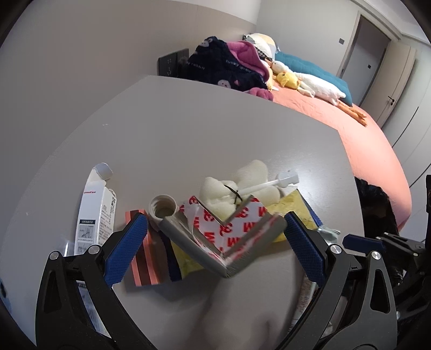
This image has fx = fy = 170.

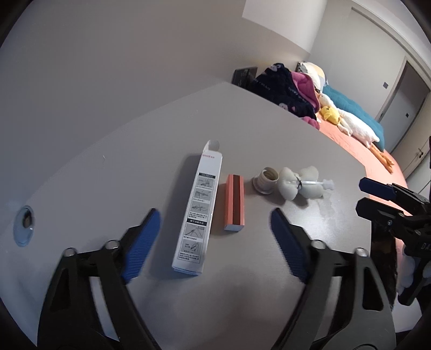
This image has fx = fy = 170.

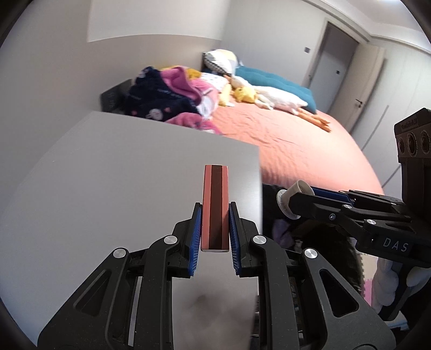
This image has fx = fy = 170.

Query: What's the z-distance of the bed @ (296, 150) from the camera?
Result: Roughly 97.0 cm.
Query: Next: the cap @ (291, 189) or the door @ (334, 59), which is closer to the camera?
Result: The cap.
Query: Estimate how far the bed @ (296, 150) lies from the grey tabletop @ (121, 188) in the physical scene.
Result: Roughly 100.5 cm.
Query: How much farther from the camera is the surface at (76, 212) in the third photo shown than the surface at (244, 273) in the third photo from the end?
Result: 5.8 cm.
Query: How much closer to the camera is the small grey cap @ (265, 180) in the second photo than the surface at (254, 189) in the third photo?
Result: 9.0 cm.
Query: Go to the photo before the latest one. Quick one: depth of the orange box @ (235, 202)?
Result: Roughly 17.8 cm.
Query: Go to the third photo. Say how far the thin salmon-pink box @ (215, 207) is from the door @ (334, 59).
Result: Roughly 459.4 cm.
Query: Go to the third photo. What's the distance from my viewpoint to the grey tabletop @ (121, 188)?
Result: Roughly 23.5 cm.
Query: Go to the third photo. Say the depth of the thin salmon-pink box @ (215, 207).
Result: Roughly 11.1 cm.
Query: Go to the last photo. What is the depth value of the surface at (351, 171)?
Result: Roughly 96.3 cm.
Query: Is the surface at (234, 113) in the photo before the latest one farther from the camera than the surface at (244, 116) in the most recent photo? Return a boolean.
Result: False
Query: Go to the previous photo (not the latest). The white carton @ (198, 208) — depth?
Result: Roughly 15.7 cm.
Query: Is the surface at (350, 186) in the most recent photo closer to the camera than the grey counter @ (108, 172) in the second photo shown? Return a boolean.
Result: False
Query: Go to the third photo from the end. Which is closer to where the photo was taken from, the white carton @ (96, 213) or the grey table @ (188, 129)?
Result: The white carton.
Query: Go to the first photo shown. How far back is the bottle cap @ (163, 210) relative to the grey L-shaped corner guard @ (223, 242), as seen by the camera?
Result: Roughly 3.8 cm.
